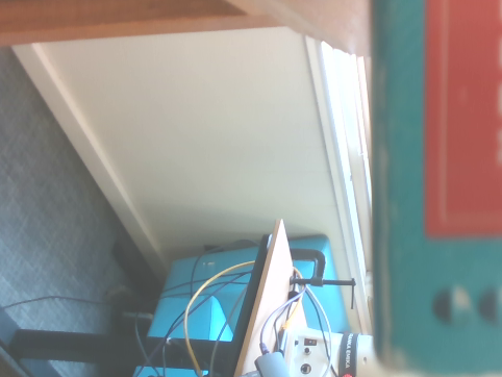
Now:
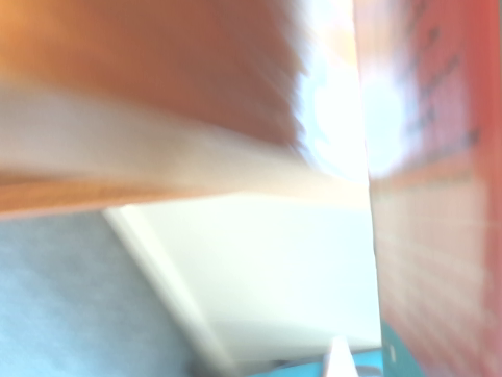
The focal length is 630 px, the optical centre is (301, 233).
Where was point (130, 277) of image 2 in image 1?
[51, 152]
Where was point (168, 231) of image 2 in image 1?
[93, 105]
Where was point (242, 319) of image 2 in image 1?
[170, 203]
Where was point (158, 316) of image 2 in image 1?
[82, 195]
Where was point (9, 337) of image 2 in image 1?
out of view
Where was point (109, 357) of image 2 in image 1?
[30, 234]
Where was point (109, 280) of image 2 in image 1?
[29, 153]
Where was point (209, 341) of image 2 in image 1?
[135, 224]
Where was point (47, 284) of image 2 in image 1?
out of view
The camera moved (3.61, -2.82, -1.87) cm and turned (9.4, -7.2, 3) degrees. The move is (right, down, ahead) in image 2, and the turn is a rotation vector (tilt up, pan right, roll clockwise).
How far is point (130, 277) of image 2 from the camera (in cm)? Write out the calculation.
Match in image 1: (51, 152)
Lens distortion: small
With the camera's turn undone = (51, 152) rotated by (-9.4, 7.2, -3) degrees = (139, 268)
Shift in x = 139 - 130 = 9 px, too small to triangulate
Estimated depth ≈ 191.8 cm
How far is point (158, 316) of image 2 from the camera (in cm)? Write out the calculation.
Match in image 1: (82, 195)
Lens distortion: small
With the camera's turn undone = (82, 195) rotated by (-9.4, 7.2, -3) degrees = (168, 307)
Shift in x = 168 - 158 = 10 px
Pixels from centre = 168 - 301 = -133 px
Depth = (focal length · move right - pixels from centre · move ahead) / shift = (630 · 3.61 - (-133) · (-1.87)) / 10 = (2274.3 - 248.71) / 10 = 2025.59 / 10 = 202.6 cm
